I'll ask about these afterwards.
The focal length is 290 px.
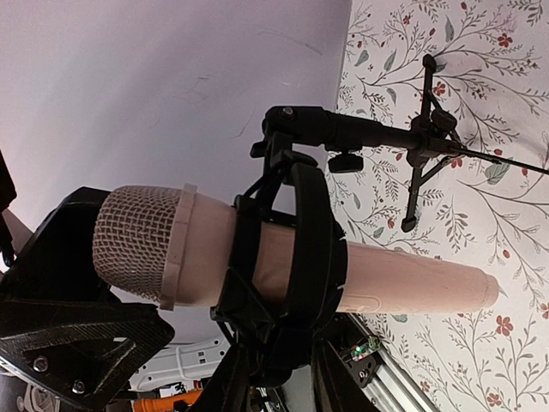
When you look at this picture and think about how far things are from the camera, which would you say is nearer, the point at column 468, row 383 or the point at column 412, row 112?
The point at column 468, row 383, I think.
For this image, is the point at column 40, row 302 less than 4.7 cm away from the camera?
no
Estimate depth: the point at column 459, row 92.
Approximately 23 cm.
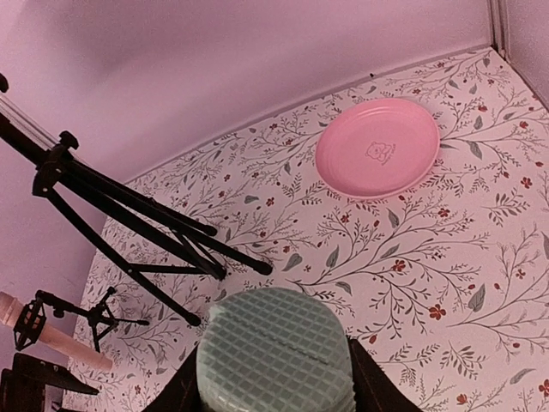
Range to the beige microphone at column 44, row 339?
Around 33 cm.
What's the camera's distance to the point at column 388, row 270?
That's 34 cm.
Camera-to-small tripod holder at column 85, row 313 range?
I'd estimate 47 cm.
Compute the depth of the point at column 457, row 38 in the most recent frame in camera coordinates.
Somewhere near 45 cm.
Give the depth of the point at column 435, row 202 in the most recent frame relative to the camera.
About 34 cm.
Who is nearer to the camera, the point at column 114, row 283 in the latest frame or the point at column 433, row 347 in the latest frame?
The point at column 433, row 347 in the latest frame, by the look of it.
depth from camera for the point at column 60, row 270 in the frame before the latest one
Around 12 cm.
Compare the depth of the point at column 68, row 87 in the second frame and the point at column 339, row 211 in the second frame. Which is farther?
Looks like the point at column 68, row 87 in the second frame.
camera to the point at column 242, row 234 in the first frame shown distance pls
Somewhere near 11 cm.
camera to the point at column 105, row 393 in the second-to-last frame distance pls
I'd estimate 10 cm.
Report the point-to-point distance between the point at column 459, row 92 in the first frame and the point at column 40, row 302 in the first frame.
The distance is about 34 cm.
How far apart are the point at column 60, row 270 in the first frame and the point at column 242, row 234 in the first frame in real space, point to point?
Around 10 cm, point to point.
